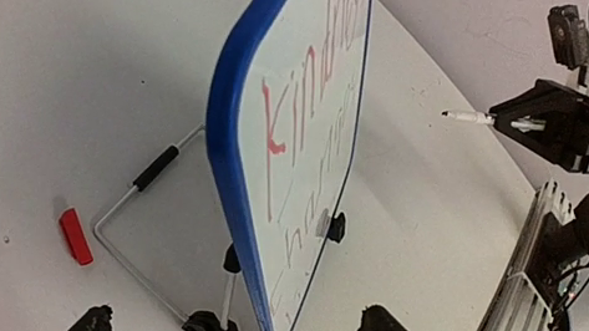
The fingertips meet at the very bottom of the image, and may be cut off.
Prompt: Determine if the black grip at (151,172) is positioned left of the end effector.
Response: Yes.

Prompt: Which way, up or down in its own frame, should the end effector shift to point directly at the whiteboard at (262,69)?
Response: The gripper should go up.

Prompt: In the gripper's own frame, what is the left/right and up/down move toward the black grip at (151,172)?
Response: You'd move 77 mm to the left and 106 mm down.

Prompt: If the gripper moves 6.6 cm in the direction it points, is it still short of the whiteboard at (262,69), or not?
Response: No.

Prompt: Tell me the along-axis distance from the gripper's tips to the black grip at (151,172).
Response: Around 227 mm to go.

